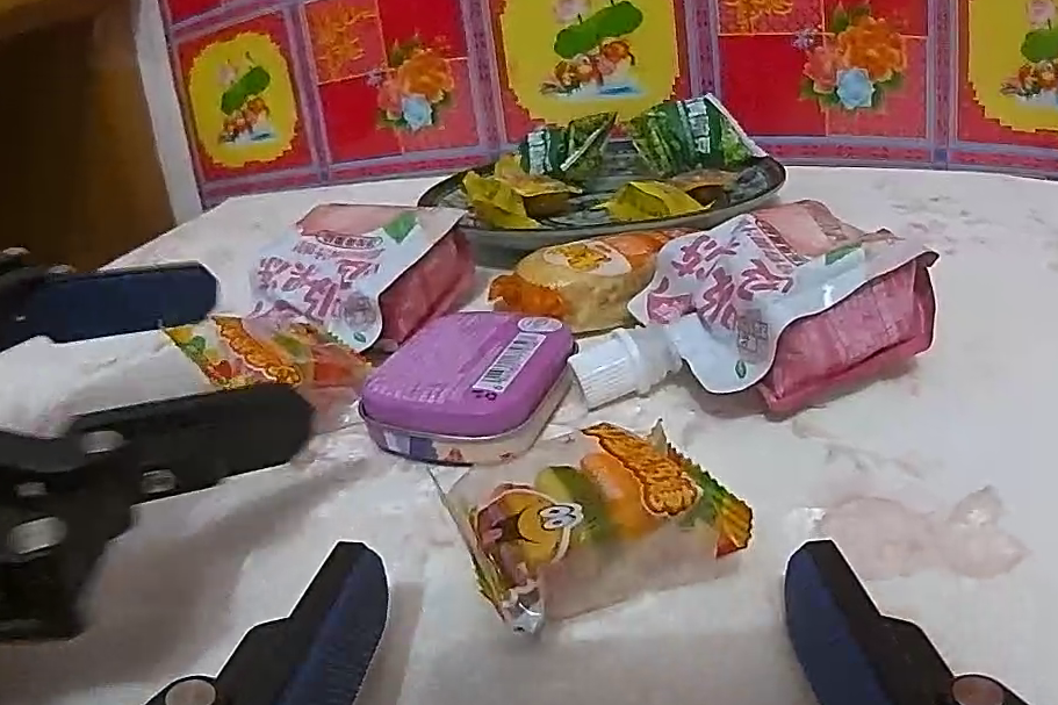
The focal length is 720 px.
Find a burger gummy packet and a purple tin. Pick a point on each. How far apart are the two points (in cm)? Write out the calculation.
Burger gummy packet: at (603, 516), depth ~ 12.2 cm
Purple tin: at (468, 395), depth ~ 16.9 cm
Offset across the image ~ 3.6 cm
Depth offset = 16.9 - 12.2 = 4.7 cm
Straight-line distance = sqrt(offset across the image**2 + depth offset**2) = sqrt(3.6**2 + 4.7**2) = 5.9 cm
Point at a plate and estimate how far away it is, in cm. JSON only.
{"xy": [764, 174], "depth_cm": 32.2}
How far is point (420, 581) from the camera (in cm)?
13.7
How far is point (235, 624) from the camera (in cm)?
12.8
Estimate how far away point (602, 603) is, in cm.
12.8
